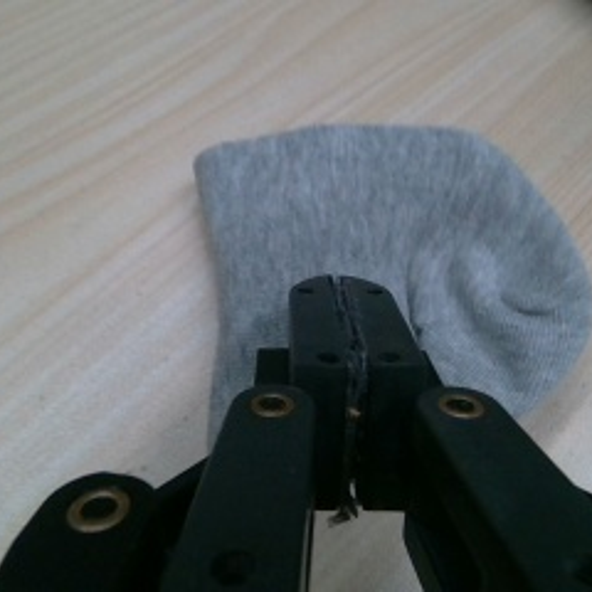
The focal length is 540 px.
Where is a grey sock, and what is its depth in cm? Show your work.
Position in the image: (398, 205)
Edge pixels: (219, 284), (579, 258)
Size in the image = √((579 - 219)² + (284 - 258)²) = 361 px
Actual size ≈ 7.3 cm
Depth = focal length · actual size / size in the image = 540 · 7.3 / 361 = 10.9 cm
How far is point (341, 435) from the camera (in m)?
0.078
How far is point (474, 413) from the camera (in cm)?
6.9
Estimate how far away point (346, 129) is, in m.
0.122
